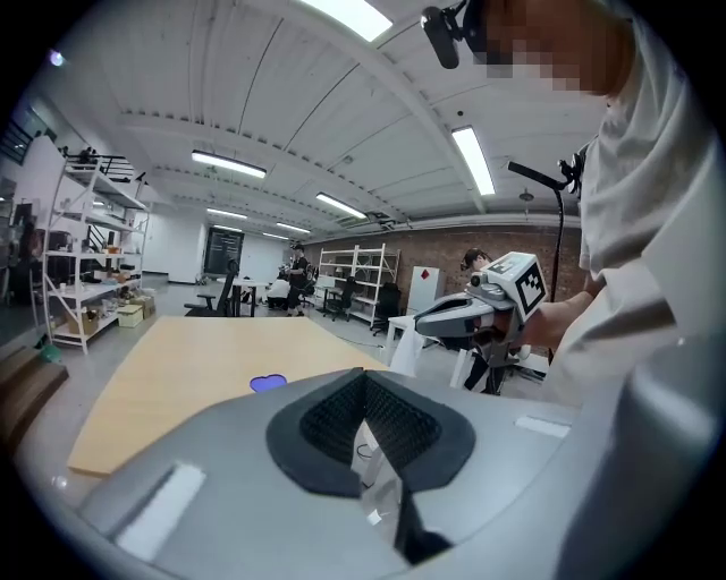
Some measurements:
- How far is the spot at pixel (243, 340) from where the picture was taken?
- 74cm.
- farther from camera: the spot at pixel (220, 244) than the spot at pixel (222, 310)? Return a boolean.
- True
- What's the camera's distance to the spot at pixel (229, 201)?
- 411cm.
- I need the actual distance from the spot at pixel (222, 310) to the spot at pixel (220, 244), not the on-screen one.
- 504cm.
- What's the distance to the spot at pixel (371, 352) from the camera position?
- 268cm.
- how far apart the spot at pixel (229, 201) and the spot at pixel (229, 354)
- 570cm.
